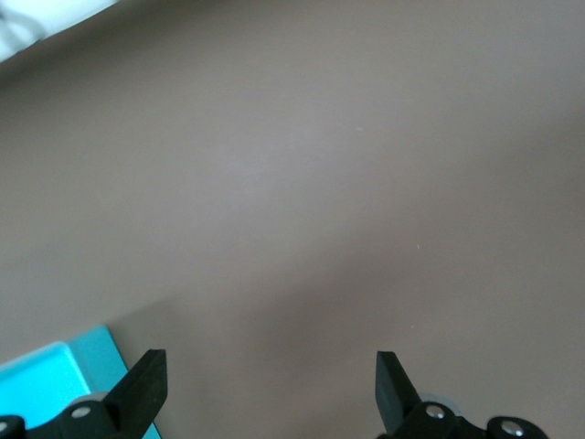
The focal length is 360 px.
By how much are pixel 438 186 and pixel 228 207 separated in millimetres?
307

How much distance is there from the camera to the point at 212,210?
517 mm

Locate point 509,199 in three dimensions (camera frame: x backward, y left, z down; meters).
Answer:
(-0.516, -0.315, -0.035)

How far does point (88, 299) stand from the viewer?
525 millimetres

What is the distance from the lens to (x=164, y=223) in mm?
518

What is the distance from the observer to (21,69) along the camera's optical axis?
50.3 centimetres

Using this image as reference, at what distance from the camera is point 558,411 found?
1.744ft

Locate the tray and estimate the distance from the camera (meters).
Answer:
(46, 380), 0.525 meters

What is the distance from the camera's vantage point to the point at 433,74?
0.50m

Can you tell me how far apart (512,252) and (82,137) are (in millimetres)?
651

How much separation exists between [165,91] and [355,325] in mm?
440

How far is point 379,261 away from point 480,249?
150mm

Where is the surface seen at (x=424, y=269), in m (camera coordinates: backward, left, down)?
(-0.524, -0.192, 0.068)

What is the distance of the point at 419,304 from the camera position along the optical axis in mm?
528

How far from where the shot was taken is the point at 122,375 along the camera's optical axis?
498 millimetres
